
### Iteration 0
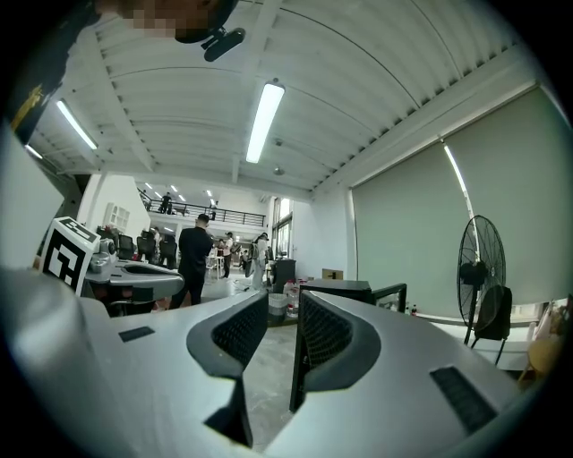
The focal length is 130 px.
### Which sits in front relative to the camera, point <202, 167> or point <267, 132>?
Point <267, 132>.

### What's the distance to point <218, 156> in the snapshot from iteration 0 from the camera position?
7.0 ft.

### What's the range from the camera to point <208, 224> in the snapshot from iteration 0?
6.0 ft.


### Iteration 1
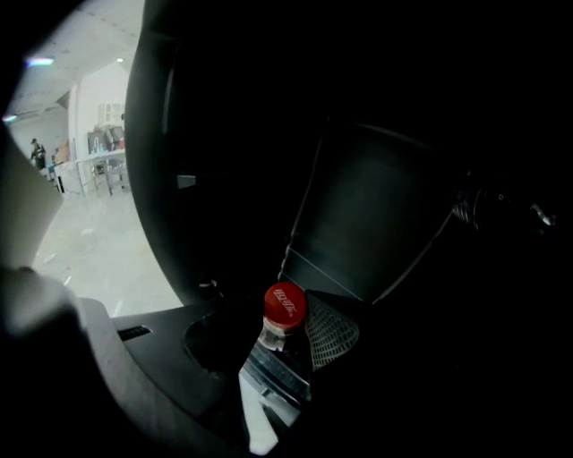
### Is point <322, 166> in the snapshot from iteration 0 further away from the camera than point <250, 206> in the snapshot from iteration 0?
No.

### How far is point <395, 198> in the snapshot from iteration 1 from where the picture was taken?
0.6 ft.

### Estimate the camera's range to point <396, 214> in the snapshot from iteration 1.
0.7 ft.

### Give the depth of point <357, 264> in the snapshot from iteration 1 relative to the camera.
0.9 ft.

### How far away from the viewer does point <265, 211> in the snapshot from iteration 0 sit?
17.2 ft.

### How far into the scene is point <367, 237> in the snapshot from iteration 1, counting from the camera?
0.8 ft.

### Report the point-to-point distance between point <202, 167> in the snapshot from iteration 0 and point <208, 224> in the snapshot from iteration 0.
4.8 ft.

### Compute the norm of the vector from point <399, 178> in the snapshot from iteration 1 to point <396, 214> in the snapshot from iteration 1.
0.2 ft.

